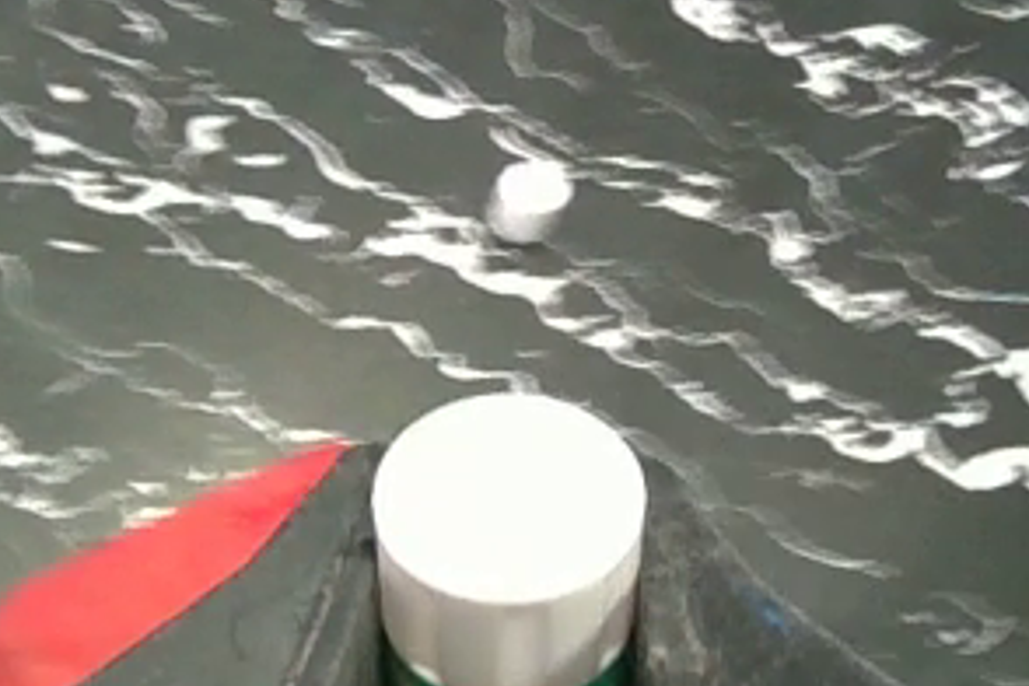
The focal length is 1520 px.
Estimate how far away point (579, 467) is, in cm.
10.9
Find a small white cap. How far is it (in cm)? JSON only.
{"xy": [502, 477], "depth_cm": 10.8}
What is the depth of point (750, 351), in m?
0.521
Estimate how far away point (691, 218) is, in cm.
54.3
